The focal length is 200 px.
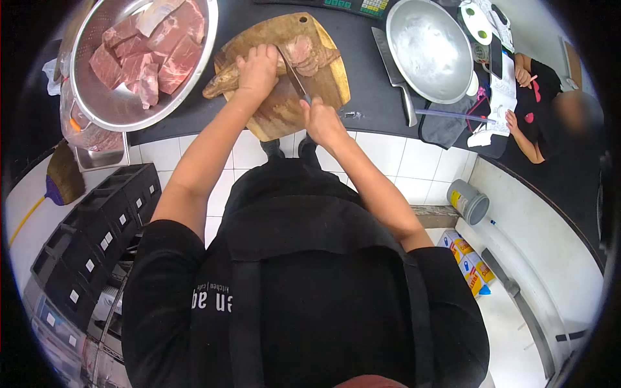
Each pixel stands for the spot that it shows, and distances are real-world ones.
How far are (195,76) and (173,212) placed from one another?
10.38 inches

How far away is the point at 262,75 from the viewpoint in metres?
0.315

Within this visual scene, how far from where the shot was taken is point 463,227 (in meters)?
1.452

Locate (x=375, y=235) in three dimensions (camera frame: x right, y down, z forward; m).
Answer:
(0.069, 0.035, 0.202)

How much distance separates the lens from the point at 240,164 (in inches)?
50.57

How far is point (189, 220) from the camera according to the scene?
216 millimetres

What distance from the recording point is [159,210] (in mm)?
201

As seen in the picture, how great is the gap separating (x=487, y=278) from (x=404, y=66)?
1.712 m

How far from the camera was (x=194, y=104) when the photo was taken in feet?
1.366

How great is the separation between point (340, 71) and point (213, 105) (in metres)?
0.329

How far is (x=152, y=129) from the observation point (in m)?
0.414

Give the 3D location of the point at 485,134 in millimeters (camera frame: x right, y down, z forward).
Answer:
(700, -272, 520)

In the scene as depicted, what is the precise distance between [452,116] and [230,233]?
2.283 ft

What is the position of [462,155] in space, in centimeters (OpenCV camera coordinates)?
(150.0, -46.3, 148.1)

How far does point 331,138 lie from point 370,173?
0.302 ft

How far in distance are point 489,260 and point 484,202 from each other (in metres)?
0.531

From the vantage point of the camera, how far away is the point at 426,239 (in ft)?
0.980

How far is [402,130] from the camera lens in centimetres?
51.2
